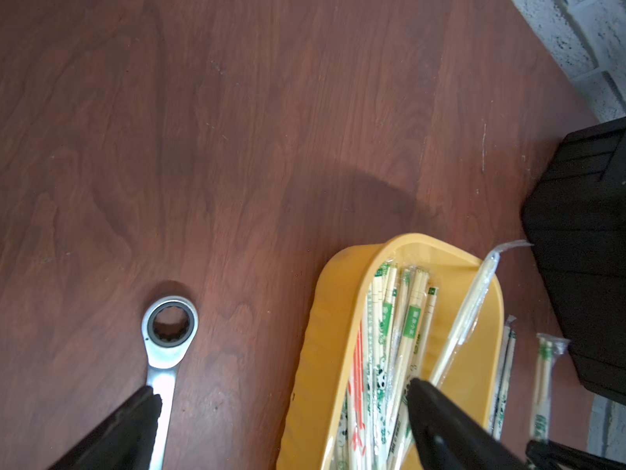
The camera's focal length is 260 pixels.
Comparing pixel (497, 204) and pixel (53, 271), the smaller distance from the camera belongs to pixel (53, 271).
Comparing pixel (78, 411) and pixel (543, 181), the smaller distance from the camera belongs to pixel (78, 411).
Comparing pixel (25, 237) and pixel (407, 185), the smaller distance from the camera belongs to pixel (25, 237).
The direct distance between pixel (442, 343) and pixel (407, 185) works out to 14 centimetres.
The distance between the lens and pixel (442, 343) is 25 centimetres.
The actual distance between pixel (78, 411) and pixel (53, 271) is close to 7 centimetres.
